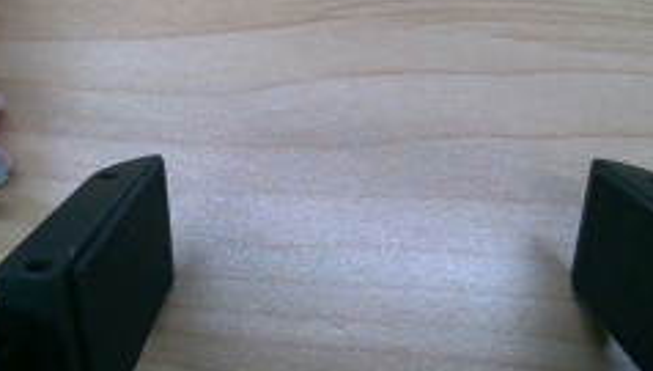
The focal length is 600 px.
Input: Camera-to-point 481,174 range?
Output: Approx. 11.3 cm
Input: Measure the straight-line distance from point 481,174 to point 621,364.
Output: Approx. 3.9 cm
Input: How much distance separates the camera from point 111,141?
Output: Approx. 11.5 cm
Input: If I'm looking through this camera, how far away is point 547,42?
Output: Approx. 12.7 cm
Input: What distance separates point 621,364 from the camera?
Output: Approx. 9.7 cm
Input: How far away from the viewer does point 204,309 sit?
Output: Approx. 10.1 cm
